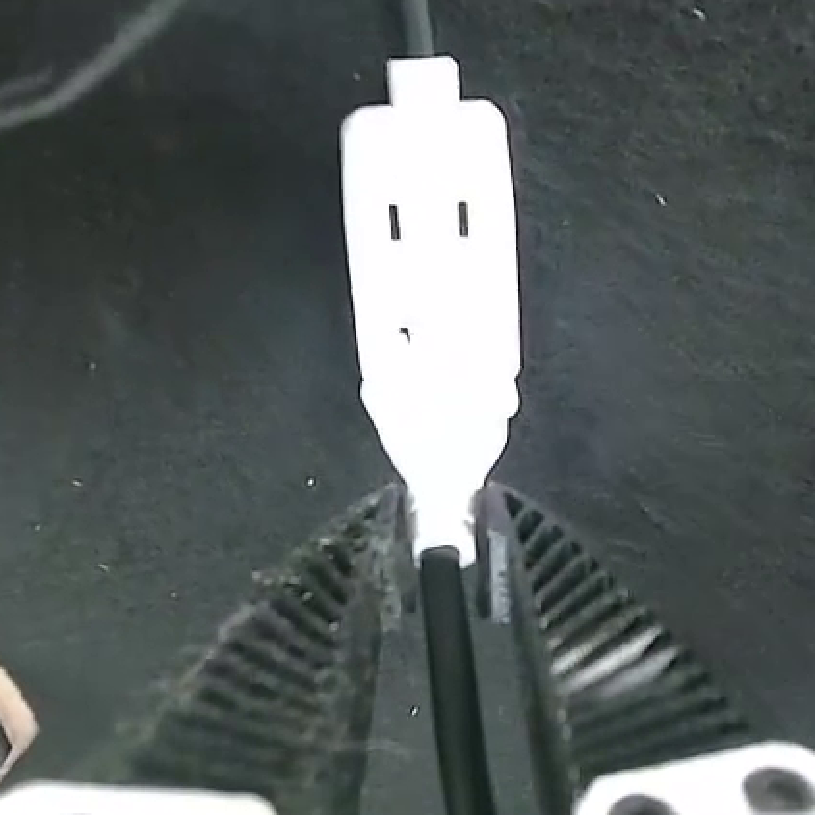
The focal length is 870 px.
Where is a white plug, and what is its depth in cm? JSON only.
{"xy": [426, 157], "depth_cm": 14.4}
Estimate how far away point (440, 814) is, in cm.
24.1
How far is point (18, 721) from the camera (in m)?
0.220
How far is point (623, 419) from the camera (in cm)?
19.1
